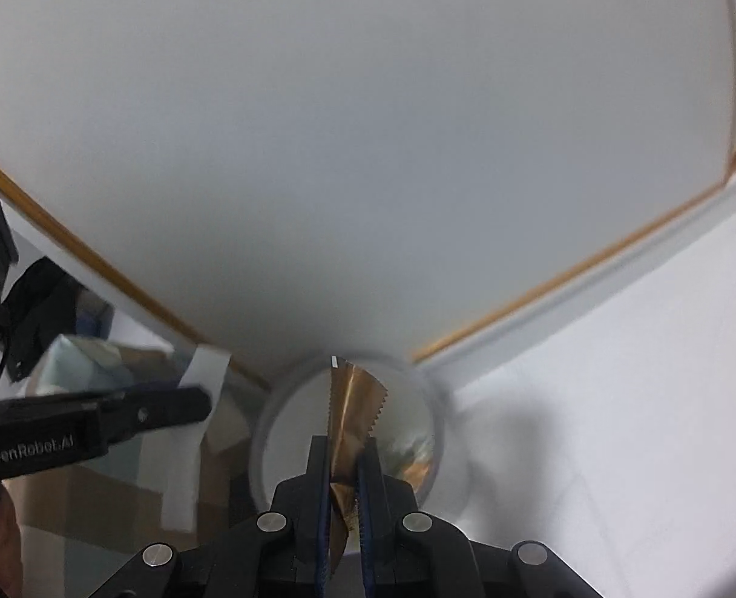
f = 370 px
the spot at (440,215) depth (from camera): 302 mm.
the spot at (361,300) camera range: 342 mm.
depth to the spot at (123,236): 225 mm.
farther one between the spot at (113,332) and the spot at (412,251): The spot at (113,332).
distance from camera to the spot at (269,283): 298 mm.
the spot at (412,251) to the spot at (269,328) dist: 145 mm.
